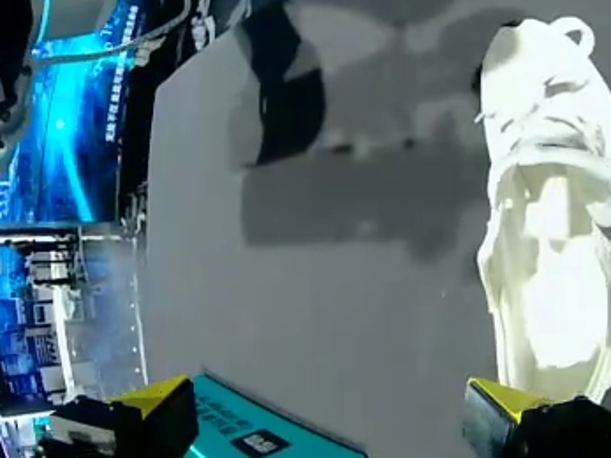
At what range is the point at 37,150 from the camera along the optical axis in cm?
263.0

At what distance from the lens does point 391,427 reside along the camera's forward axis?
0.341 meters

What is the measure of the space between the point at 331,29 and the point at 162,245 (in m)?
0.548

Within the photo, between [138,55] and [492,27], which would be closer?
[492,27]

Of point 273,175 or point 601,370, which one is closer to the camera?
point 601,370

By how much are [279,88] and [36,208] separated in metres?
3.234

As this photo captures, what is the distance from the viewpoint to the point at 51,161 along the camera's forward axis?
2.733m

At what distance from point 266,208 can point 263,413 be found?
0.923 feet

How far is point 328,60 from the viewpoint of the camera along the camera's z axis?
41.5 cm

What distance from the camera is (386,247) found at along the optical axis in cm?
35.3

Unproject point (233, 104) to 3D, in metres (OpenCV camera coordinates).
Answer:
(-0.117, -0.196, 0.562)

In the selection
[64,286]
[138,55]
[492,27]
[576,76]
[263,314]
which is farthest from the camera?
[64,286]

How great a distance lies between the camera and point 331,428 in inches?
15.79

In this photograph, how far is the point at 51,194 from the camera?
2.776m

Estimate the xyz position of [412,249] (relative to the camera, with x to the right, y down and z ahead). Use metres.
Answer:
(0.098, 0.018, 0.332)

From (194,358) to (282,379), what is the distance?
25.9 cm

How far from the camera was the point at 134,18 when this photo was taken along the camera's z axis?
2.670 m

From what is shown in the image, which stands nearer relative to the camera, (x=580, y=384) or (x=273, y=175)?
(x=580, y=384)

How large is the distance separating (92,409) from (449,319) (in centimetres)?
29.6

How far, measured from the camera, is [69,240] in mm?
5229

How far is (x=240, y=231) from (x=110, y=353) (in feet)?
13.941

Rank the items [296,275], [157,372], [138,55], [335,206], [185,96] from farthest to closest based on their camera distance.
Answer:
[138,55] > [157,372] > [185,96] > [296,275] > [335,206]

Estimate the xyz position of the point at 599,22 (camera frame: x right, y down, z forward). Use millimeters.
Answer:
(232, -177, 198)
